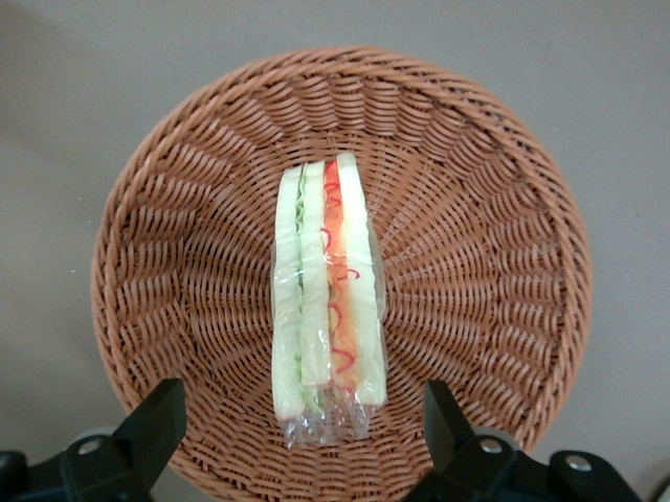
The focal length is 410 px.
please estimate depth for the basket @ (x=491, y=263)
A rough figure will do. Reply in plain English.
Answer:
The distance between the lens and the basket @ (x=491, y=263) is 0.28 m.
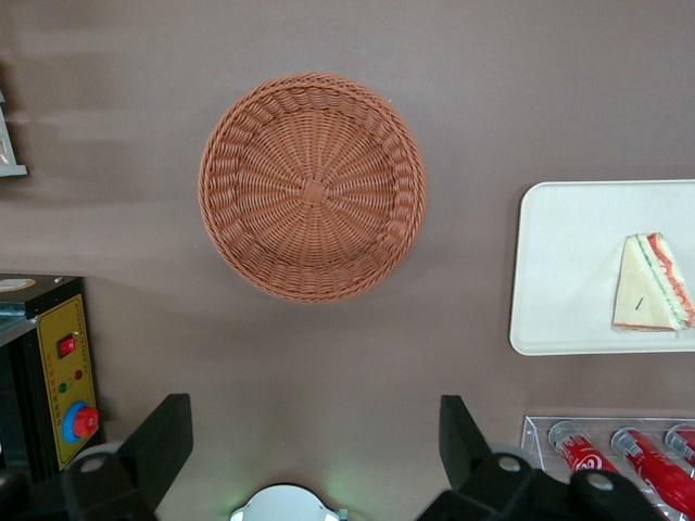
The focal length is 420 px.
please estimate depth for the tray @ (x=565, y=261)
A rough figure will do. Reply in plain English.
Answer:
The distance between the lens and the tray @ (x=565, y=261) is 0.62 m.
